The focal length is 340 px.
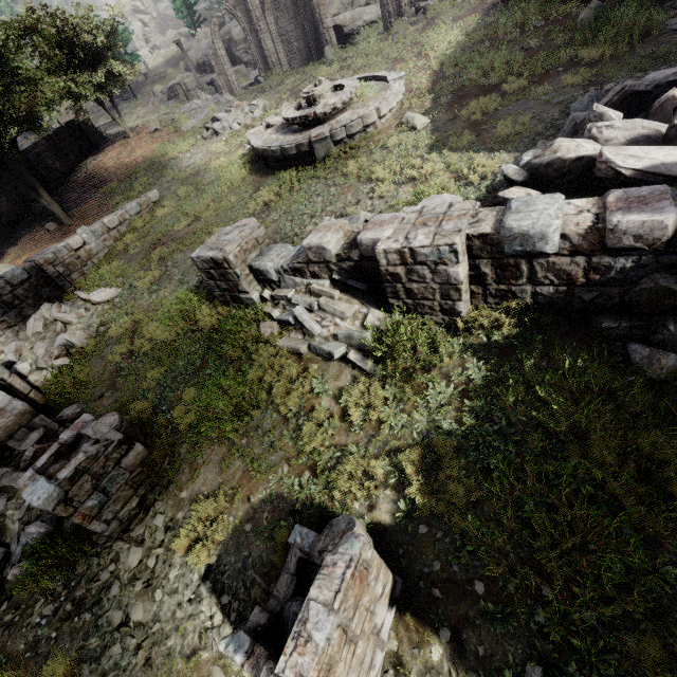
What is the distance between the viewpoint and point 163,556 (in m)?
5.16

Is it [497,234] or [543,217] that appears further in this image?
[497,234]

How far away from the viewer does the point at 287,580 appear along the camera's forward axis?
402 centimetres

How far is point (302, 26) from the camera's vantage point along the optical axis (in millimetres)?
20766

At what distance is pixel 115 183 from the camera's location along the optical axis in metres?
19.5

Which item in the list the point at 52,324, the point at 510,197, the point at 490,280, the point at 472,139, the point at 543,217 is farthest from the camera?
the point at 52,324

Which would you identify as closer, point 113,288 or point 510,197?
point 510,197

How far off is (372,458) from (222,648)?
259 centimetres

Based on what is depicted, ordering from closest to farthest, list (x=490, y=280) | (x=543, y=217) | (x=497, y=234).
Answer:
(x=543, y=217) < (x=497, y=234) < (x=490, y=280)

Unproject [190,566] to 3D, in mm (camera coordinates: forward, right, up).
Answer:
(4930, -2149, -3320)

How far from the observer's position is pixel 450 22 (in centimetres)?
1517

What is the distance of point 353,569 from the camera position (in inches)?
110

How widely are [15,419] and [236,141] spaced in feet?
48.8

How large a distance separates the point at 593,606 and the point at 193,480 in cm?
555

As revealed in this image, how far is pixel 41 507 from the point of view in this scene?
15.6ft

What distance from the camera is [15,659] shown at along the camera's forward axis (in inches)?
181

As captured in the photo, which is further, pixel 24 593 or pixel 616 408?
pixel 24 593

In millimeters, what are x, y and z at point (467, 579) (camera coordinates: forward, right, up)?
(3787, 1438, -2692)

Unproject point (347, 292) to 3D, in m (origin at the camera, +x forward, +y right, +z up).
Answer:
(6.59, 0.17, 0.90)

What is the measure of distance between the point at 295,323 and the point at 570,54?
1053cm

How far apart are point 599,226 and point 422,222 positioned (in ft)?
7.47

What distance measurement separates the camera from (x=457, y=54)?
39.6 feet

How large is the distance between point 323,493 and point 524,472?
2669 mm
